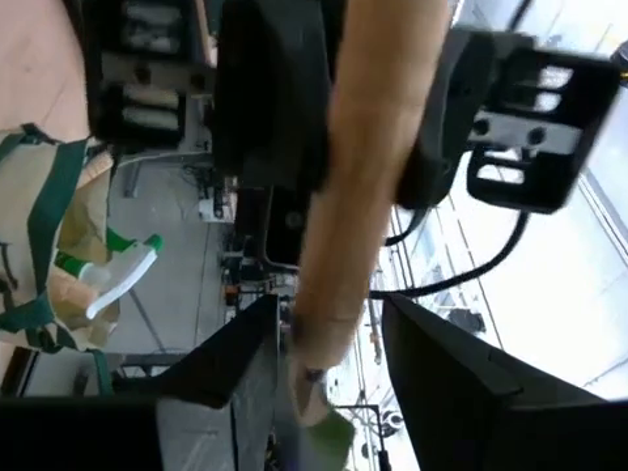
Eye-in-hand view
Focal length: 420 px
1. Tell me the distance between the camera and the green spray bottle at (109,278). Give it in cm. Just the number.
37
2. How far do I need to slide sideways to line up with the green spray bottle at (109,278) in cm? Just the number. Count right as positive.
-17
